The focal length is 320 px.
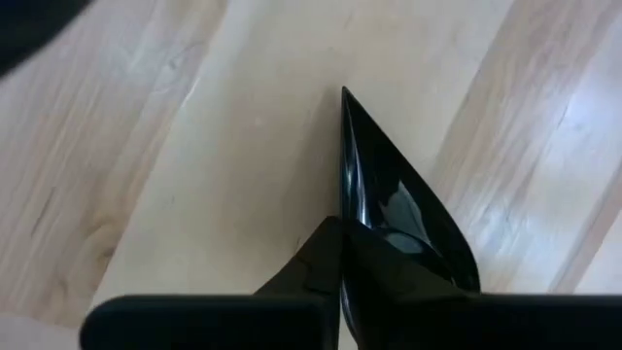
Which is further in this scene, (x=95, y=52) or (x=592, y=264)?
(x=592, y=264)

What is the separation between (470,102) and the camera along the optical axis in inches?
4.60

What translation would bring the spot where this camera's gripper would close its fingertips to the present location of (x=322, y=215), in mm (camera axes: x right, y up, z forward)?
(-7, 6, 1)

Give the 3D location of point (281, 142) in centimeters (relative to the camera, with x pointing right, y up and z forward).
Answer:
(-1.0, 1.2, 10.2)

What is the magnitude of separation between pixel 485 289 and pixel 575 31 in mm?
111

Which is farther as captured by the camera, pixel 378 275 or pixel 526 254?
pixel 526 254

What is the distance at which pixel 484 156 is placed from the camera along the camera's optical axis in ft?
0.40

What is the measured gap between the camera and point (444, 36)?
10.9 cm

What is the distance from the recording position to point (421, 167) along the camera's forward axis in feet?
0.38

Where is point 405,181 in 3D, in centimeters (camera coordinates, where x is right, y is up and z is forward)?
(3.2, -0.1, 10.9)

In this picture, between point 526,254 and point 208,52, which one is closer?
point 208,52

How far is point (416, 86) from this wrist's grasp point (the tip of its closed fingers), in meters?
0.06

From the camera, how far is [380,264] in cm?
7.1

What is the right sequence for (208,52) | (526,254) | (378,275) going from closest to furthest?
(378,275) → (208,52) → (526,254)

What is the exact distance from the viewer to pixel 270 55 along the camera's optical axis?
0.314 ft

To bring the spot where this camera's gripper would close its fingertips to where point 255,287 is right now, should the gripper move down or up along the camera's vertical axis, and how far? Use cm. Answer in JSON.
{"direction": "down", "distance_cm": 1.9}

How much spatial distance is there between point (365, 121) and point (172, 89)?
60mm

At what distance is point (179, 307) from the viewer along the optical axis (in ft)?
0.12

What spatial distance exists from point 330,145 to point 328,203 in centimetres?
2.0

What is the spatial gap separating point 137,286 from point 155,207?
26 millimetres

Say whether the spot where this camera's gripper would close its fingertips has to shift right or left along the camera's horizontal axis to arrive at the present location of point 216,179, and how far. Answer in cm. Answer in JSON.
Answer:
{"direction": "left", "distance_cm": 4.0}

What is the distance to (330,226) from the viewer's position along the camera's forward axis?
9.6 cm

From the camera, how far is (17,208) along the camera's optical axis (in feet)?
0.28

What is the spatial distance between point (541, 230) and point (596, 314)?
125 millimetres

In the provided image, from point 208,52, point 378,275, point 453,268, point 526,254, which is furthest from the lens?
point 526,254

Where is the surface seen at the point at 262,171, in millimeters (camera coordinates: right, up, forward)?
(-16, 2, 102)

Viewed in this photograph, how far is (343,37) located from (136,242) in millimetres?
91
